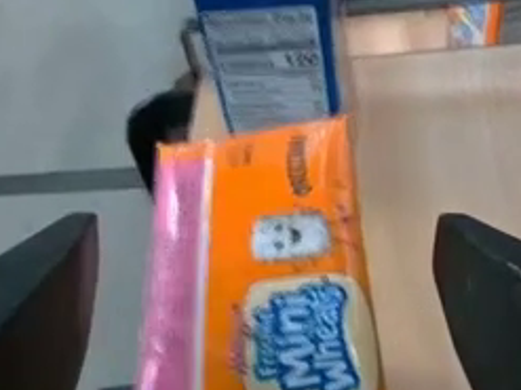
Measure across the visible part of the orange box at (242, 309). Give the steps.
Actual size ~ 3.8 cm
Edge pixels: (146, 311), (370, 308)
Size in pixels = sqrt((370 - 146)**2 + (311 - 308)**2) = 224 px
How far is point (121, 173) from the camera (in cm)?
175.7
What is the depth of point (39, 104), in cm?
203.2
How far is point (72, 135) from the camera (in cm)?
190.0
